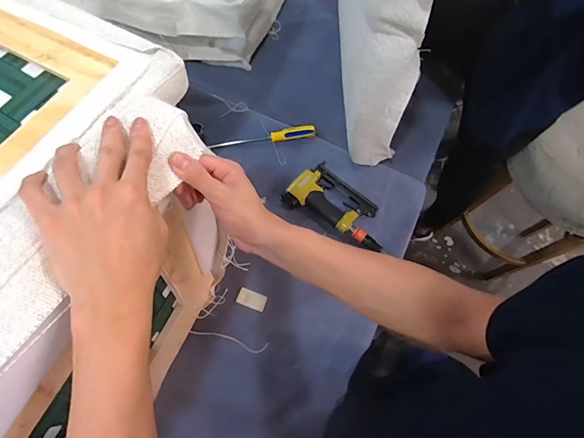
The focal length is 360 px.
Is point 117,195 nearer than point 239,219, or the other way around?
point 117,195

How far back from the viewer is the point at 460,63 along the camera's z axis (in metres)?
0.893

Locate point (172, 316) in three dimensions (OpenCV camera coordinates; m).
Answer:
(-0.210, 0.172, 0.628)

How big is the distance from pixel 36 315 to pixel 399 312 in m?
0.350

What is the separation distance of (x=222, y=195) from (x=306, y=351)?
1.588 feet

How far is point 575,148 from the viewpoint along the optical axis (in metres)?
0.982

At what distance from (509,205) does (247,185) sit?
164.5cm

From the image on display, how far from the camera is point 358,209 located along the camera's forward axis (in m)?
0.838

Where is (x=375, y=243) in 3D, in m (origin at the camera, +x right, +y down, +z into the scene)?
(0.191, 0.056, 0.805)

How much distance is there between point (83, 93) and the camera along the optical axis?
0.566 m

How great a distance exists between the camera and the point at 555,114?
2.279ft

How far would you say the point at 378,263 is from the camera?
41.4cm

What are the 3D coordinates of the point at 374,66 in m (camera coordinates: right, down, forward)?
(0.142, -0.260, 0.605)

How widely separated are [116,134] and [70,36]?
0.383 metres

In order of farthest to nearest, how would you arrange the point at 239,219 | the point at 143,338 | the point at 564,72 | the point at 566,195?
the point at 566,195 > the point at 564,72 > the point at 239,219 > the point at 143,338

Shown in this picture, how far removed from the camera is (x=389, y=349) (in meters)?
0.555

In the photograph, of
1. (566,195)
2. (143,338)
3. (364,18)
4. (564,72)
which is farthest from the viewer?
(566,195)

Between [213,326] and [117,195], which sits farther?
[213,326]

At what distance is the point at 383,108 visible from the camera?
669mm

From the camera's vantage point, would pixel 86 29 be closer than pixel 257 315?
Yes

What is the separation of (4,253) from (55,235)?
46 millimetres

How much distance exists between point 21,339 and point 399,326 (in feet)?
1.199

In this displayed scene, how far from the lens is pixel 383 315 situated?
0.417 m
